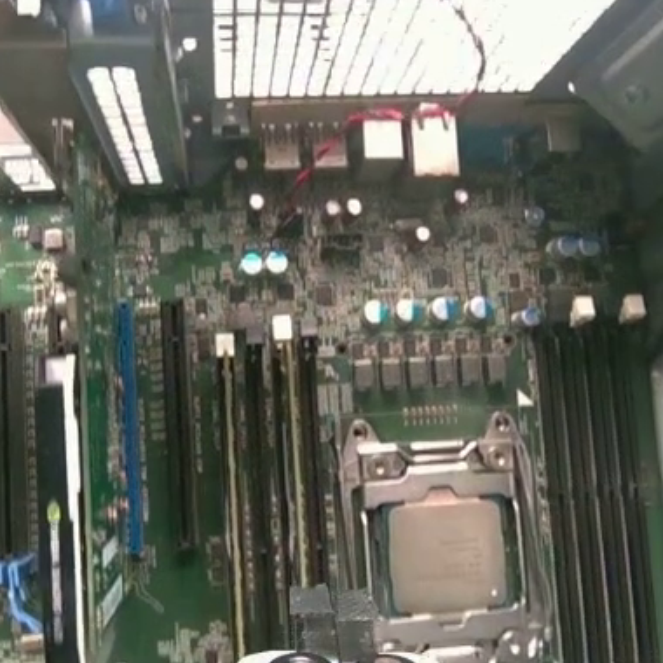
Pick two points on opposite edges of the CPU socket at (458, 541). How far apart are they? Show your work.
Real span ≈ 7.2 cm
Opposite edges: (349, 547), (536, 538)
Span in pixels = √((536 − 349)² + (547 − 538)²) = 187 px
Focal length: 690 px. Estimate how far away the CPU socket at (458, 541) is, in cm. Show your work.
Distance = focal length × real span / span in pixels = 690 × 7.2 / 187 = 26.6 cm
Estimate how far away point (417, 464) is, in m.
0.26
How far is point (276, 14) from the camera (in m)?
0.19
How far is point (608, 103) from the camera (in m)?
0.23
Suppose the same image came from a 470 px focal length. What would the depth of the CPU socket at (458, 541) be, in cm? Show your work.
Distance = focal length × real span / span in pixels = 470 × 7.2 / 187 = 18.1 cm
